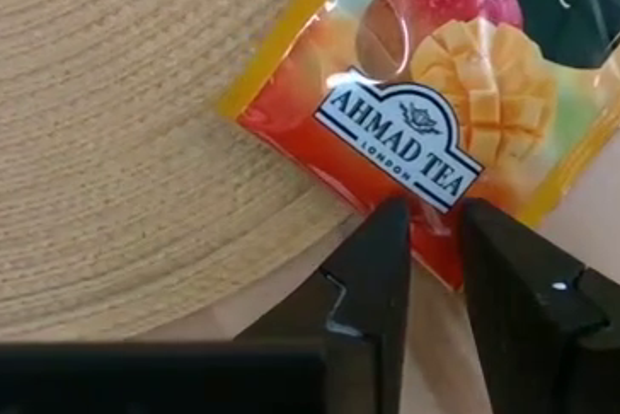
> What is the projected distance from the fingertips to the yellow tea sachet at <491, 19> along the approach direction?
It's 0.7 cm.
> how much to nudge the hand left or right for the yellow tea sachet at <491, 19>
Something like 0.8 cm to the right.
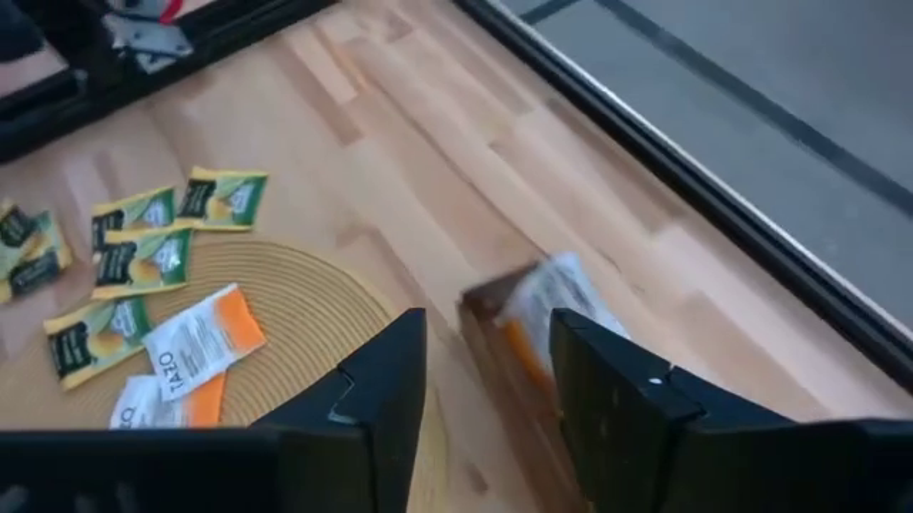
> What is the projected distance from the fingertips to the yellow tea sachet at <144, 261> along the approach direction?
It's 26.9 cm.
> how much to nudge the hand left or right for the yellow tea sachet at <144, 261>
Something like 27.4 cm to the left.
